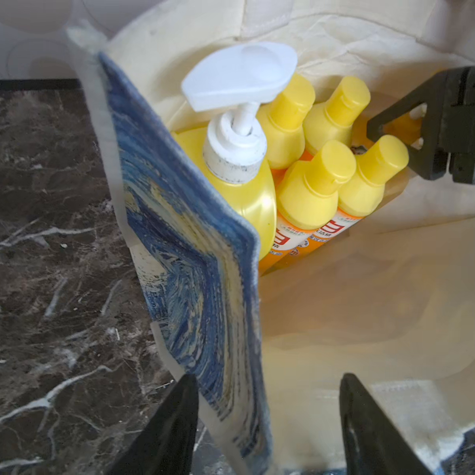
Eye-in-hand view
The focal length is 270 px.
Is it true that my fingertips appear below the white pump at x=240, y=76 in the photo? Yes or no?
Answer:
Yes.
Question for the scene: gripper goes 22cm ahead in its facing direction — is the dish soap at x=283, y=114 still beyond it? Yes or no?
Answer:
no
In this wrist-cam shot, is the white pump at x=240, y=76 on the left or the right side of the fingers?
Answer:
Left, no doubt.
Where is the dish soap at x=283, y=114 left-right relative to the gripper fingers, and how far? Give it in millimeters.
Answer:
11mm right, roughly.
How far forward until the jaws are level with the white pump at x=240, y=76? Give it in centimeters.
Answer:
That'd be 5.9cm.
